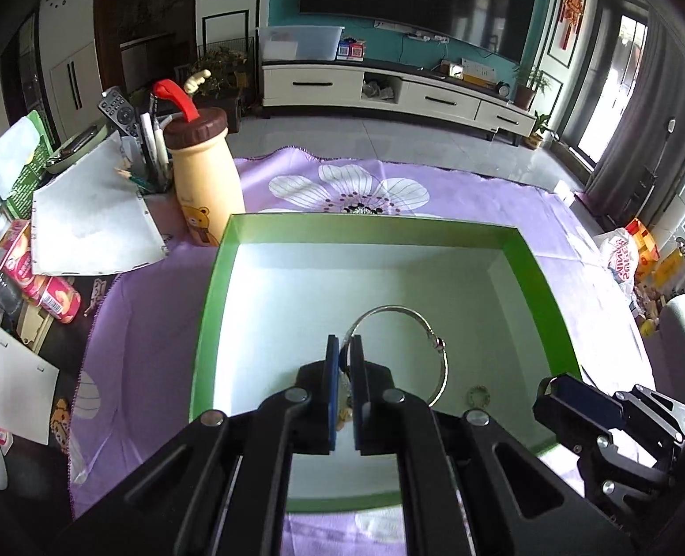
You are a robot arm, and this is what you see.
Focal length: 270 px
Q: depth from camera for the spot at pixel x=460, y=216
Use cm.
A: About 35.0 cm.
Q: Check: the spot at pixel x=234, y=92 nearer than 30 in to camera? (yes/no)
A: No.
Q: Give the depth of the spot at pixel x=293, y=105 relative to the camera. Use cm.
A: About 140.9 cm.
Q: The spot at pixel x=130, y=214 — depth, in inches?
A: About 8.5 in.
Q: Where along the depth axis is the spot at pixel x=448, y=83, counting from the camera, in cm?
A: About 131.6 cm.
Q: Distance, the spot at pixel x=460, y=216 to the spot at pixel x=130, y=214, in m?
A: About 0.413 m.
